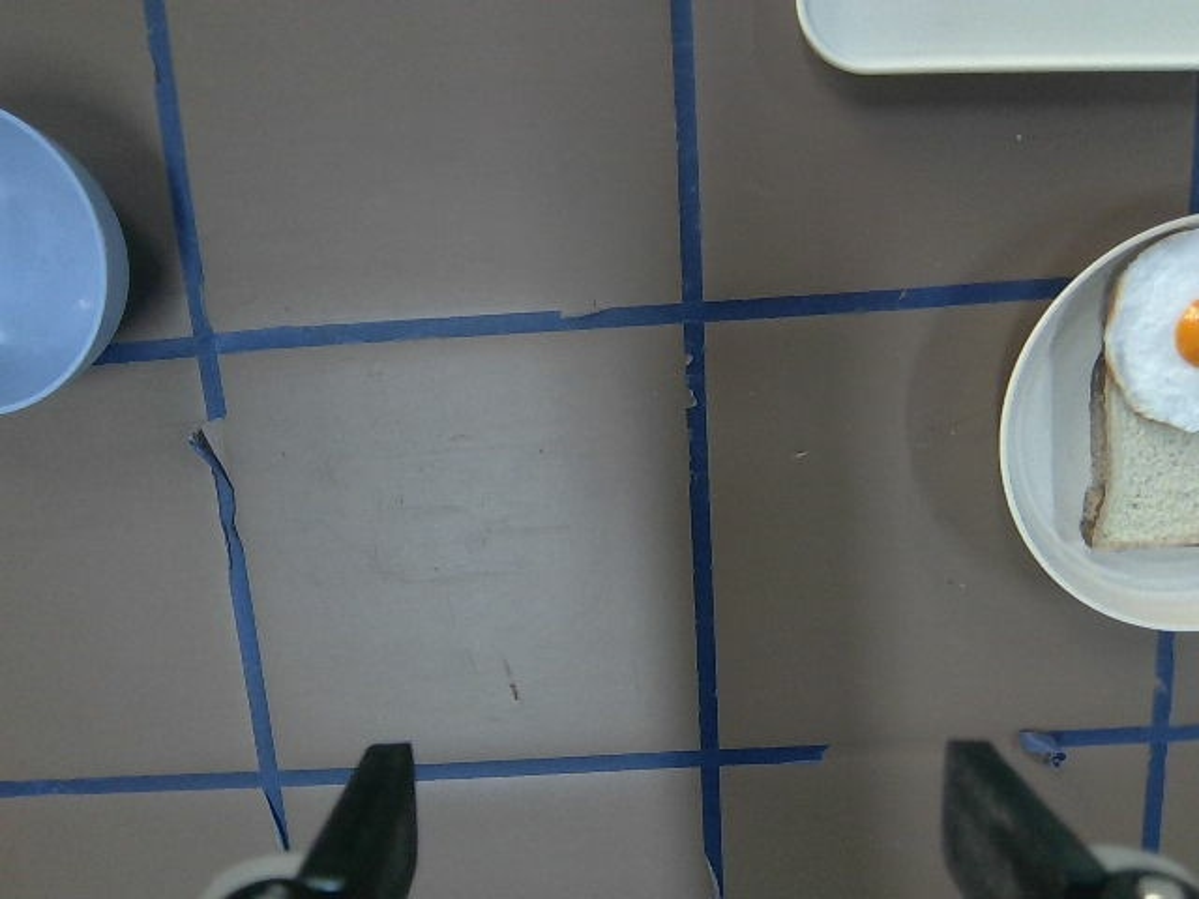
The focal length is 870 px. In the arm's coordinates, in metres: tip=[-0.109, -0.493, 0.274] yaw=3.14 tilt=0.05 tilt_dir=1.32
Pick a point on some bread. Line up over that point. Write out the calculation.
Bread: pixel (1143, 497)
Going straight down, the gripper lands at: (639, 479)
Gap right in the image ≈ 0.242 m
Gap up in the image ≈ -0.012 m
Image right, in the arm's axes = (cos(yaw), sin(yaw)) = (cos(3.14), sin(3.14)) = (-1.000, 0.002)
Image up, in the arm's axes = (-sin(yaw), cos(yaw)) = (-0.002, -1.000)
Move = gap right · image right + gap up · image up = 0.242 · (-1.000, 0.002) + (-0.012) · (-0.002, -1.000) = (-0.242, 0.012) m
New position = tip + move = (-0.109, -0.493) + (-0.242, 0.012) = (-0.351, -0.481) m
Length of the move = √((-0.242)² + 0.012²) = 0.242 m
Lined up before the move (within 0.02 m)? 0.242 ≥ 0.02, so no
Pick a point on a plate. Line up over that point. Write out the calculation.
Plate: pixel (1147, 589)
Going straight down, the gripper lands at: (639, 479)
Gap right in the image ≈ 0.255 m
Gap up in the image ≈ -0.062 m
Image right, in the arm's axes = (cos(yaw), sin(yaw)) = (cos(3.14), sin(3.14)) = (-1.000, 0.002)
Image up, in the arm's axes = (-sin(yaw), cos(yaw)) = (-0.002, -1.000)
Move = gap right · image right + gap up · image up = 0.255 · (-1.000, 0.002) + (-0.062) · (-0.002, -1.000) = (-0.255, 0.063) m
New position = tip + move = (-0.109, -0.493) + (-0.255, 0.063) = (-0.364, -0.430) m
Length of the move = √((-0.255)² + 0.063²) = 0.263 m
Lined up before the move (within 0.02 m)? 0.263 ≥ 0.02, so no
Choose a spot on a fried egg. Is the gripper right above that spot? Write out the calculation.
Fried egg: pixel (1151, 338)
Going straight down, the gripper lands at: (639, 479)
Gap right in the image ≈ 0.234 m
Gap up in the image ≈ 0.065 m
Image right, in the arm's axes = (cos(yaw), sin(yaw)) = (cos(3.14), sin(3.14)) = (-1.000, 0.002)
Image up, in the arm's axes = (-sin(yaw), cos(yaw)) = (-0.002, -1.000)
Move = gap right · image right + gap up · image up = 0.234 · (-1.000, 0.002) + 0.065 · (-0.002, -1.000) = (-0.234, -0.065) m
New position = tip + move = (-0.109, -0.493) + (-0.234, -0.065) = (-0.343, -0.558) m
Length of the move = √((-0.234)² + (-0.065)²) = 0.243 m
Lined up (within 0.02 m)? 0.243 ≥ 0.02, so no
